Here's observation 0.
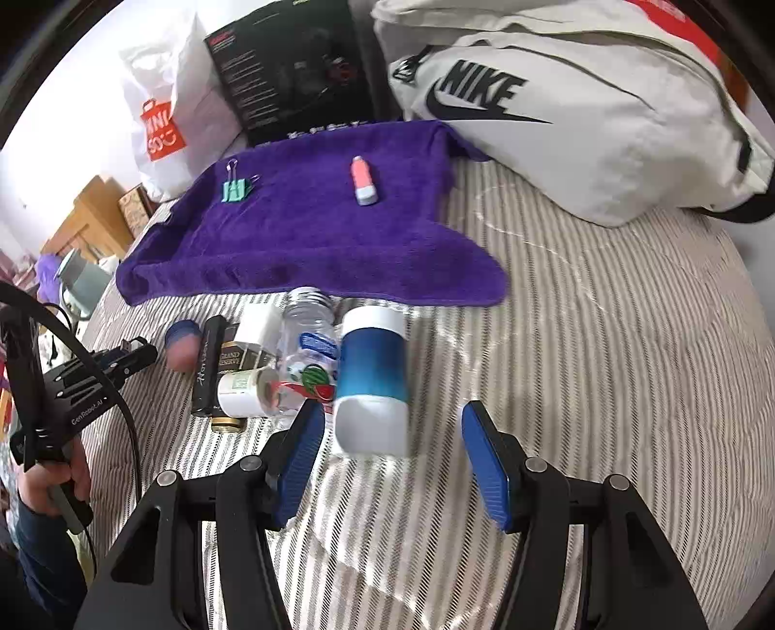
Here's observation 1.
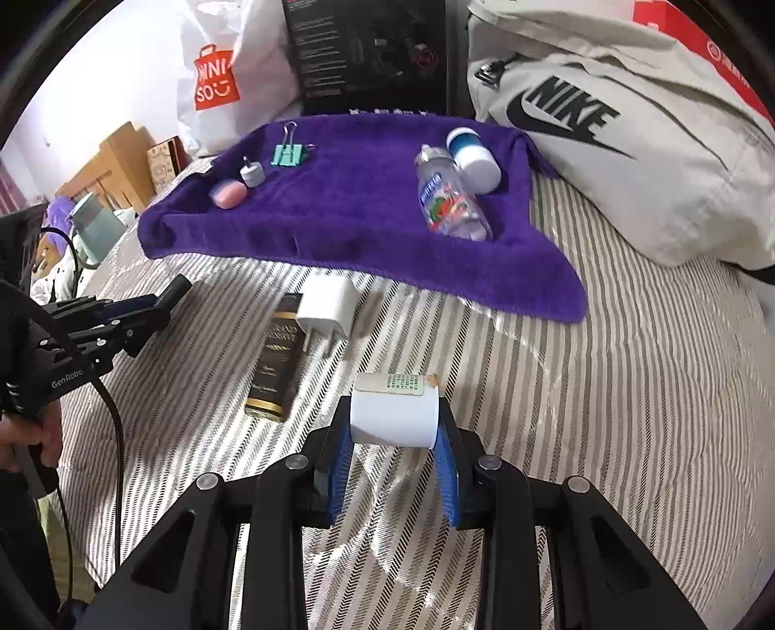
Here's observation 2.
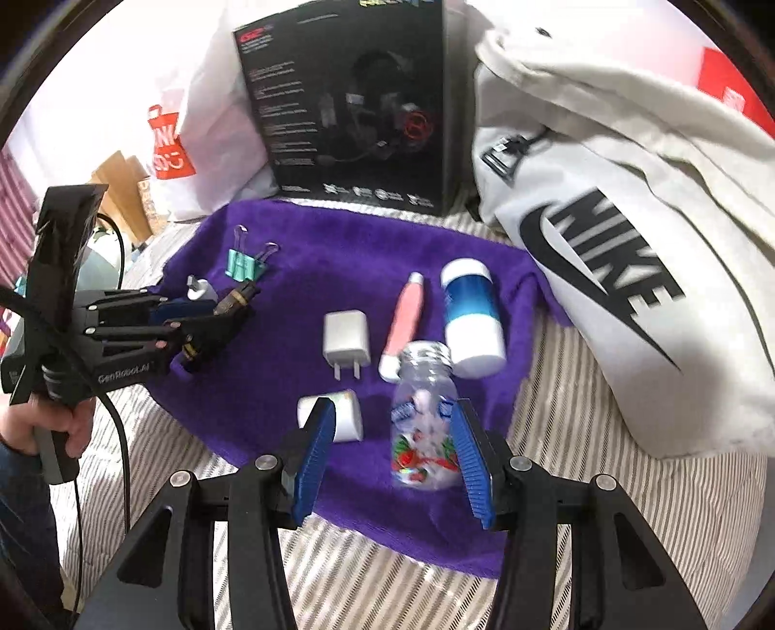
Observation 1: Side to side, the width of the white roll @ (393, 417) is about 3.1 cm.
